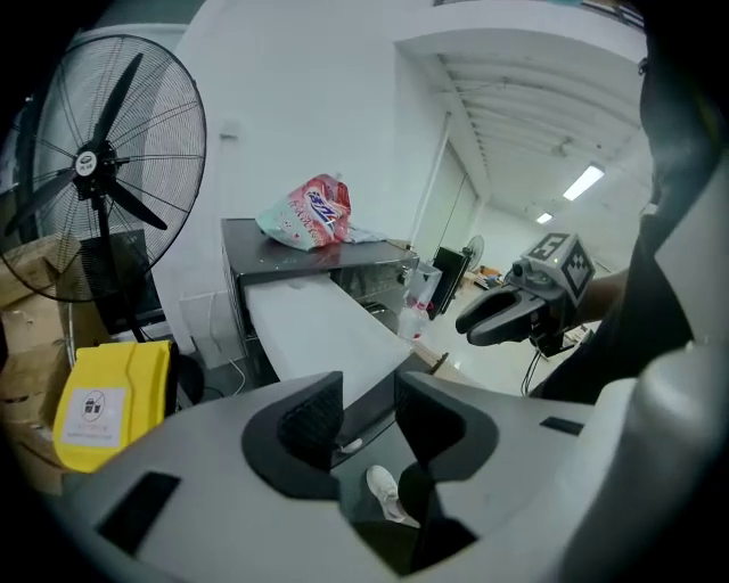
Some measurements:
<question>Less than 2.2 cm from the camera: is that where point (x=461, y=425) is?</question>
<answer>No</answer>
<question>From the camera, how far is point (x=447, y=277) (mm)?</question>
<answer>2220 mm</answer>
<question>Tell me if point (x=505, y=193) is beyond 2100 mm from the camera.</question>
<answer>Yes</answer>
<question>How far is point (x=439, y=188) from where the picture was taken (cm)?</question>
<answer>238.6 cm</answer>
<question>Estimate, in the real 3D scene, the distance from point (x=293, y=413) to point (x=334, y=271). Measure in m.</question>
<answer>0.322 m</answer>
